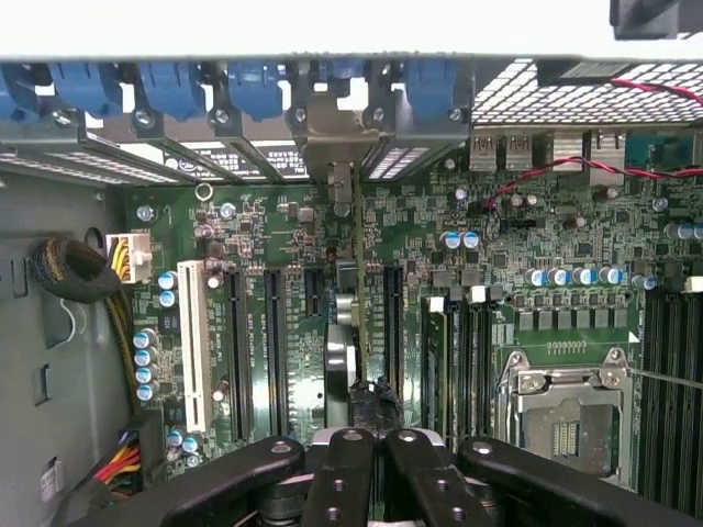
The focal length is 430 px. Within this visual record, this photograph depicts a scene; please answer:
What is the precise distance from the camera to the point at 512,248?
0.229 m

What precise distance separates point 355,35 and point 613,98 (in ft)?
0.400

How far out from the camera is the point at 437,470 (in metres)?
0.090

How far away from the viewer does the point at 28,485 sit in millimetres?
157

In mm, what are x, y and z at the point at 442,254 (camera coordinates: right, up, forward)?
(48, 8, 228)

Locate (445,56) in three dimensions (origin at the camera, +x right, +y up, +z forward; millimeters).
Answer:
(16, 37, 75)

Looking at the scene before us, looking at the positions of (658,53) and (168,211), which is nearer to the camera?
(658,53)

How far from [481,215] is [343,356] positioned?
11.2cm

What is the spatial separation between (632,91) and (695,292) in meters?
0.146

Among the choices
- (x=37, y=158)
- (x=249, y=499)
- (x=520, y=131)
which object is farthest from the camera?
(x=520, y=131)

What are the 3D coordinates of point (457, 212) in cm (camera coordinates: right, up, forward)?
(5.6, 2.9, 22.6)

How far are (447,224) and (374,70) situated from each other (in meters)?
0.126

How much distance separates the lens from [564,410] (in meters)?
0.236

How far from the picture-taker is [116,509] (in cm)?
7.6

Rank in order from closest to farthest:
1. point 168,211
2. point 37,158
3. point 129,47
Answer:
point 129,47 < point 37,158 < point 168,211

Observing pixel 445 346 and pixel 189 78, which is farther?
pixel 445 346

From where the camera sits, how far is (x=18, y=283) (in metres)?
0.155

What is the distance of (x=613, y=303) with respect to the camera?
0.233 metres

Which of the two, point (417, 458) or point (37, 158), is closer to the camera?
point (417, 458)

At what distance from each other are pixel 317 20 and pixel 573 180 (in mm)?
187

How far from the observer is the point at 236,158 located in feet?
0.524

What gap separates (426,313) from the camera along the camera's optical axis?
227 millimetres
